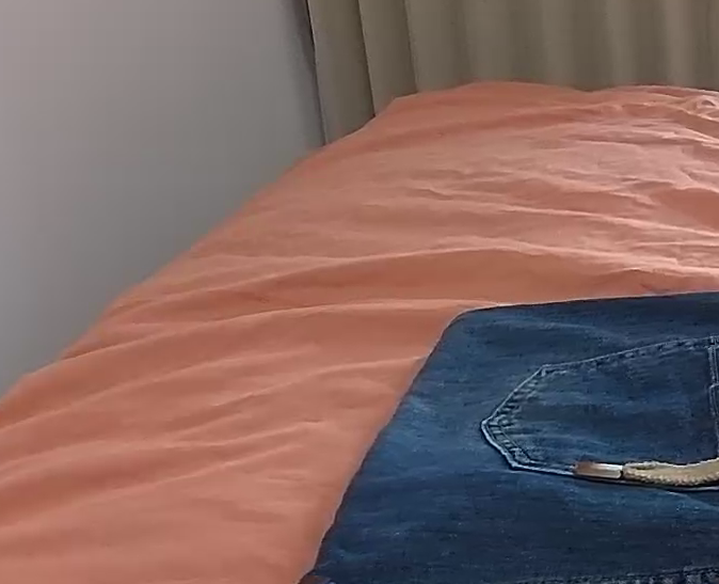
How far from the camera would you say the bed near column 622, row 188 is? roughly 76.6 cm
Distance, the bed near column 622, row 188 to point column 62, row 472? roughly 58.2 cm
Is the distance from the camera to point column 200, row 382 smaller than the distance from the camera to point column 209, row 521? no
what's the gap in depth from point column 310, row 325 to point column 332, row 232 roughly 16.2 cm
